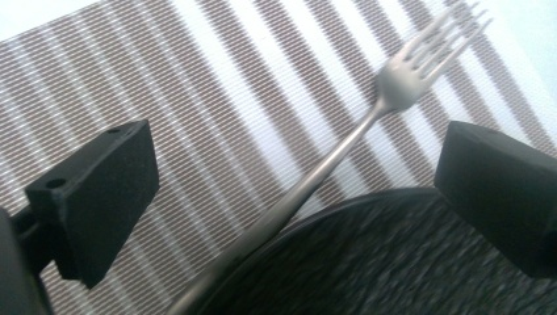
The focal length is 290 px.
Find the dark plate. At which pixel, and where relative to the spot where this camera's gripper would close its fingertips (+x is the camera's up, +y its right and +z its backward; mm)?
(368, 263), offset (-46, 30, -3)

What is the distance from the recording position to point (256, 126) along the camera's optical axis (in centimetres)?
12.7

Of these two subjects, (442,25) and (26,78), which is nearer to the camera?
(26,78)

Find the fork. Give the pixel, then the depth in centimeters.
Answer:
[401, 85], 13.6 centimeters

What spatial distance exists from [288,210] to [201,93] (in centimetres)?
6.4

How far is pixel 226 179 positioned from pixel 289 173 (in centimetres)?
2.8

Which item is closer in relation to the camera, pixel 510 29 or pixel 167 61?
pixel 167 61

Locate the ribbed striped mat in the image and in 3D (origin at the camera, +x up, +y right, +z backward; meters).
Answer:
(199,99), at (0.026, -0.035, -0.125)

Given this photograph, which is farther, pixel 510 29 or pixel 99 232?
pixel 510 29

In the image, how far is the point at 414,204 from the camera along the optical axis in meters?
0.109

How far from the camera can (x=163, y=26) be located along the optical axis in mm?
126

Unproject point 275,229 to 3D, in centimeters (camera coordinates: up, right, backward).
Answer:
(-3.1, -0.1, -12.2)

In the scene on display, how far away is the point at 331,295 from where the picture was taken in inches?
4.27

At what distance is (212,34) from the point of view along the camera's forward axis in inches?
5.07

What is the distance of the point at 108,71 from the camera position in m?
0.120

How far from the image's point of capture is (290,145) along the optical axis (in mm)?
129

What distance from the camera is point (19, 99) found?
0.114 meters

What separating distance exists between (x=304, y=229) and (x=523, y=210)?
0.198 feet

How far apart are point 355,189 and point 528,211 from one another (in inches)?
2.80

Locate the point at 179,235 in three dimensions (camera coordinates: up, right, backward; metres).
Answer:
(-0.032, -0.041, -0.117)
